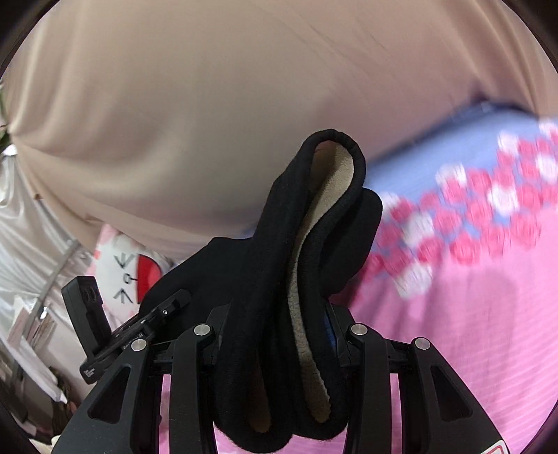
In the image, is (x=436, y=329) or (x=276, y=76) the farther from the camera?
(x=276, y=76)

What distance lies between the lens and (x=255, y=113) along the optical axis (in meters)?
0.204

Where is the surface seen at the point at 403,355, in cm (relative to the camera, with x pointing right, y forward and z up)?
(4.8, 6.5, -4.9)

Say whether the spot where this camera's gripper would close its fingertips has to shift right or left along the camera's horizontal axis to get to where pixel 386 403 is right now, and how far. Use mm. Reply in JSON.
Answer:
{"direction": "right", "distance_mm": 28}

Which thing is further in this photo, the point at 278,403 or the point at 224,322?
the point at 224,322

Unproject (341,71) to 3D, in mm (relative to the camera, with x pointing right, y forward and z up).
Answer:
(56, 159, 154)

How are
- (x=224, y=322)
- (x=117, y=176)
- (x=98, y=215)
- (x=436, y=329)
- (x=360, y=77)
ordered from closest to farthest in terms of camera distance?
1. (x=224, y=322)
2. (x=436, y=329)
3. (x=360, y=77)
4. (x=117, y=176)
5. (x=98, y=215)

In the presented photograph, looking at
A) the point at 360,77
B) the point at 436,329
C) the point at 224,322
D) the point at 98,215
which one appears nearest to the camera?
the point at 224,322

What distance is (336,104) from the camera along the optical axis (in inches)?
7.41

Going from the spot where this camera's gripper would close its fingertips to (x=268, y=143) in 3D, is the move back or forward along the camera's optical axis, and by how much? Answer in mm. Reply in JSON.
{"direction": "forward", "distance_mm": 105}

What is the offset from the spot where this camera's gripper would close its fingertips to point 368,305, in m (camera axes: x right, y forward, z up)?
(0.085, 0.068, -0.038)

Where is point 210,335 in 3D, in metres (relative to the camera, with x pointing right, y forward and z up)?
(-0.028, 0.073, -0.040)

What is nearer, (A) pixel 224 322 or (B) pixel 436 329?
(A) pixel 224 322

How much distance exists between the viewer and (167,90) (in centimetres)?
18.1

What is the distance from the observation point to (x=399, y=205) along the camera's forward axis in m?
0.254

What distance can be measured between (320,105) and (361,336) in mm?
208

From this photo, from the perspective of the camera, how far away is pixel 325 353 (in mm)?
66

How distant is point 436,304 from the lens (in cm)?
14.6

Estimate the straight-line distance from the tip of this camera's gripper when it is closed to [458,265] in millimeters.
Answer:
165

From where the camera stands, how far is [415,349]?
61 mm

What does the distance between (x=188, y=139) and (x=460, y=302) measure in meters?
0.340

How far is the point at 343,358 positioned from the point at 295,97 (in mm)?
218

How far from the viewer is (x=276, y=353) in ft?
0.245

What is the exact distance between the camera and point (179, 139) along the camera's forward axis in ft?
0.776

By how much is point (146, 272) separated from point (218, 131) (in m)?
0.668

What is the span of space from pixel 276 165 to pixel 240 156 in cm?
4.7

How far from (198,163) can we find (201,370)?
0.265 metres
